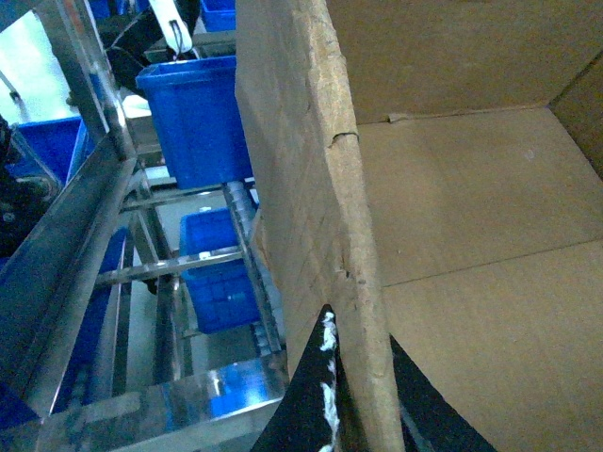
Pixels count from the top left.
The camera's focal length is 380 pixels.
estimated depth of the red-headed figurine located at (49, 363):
not in view
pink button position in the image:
no pink button in this image
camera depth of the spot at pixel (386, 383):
2.6 inches
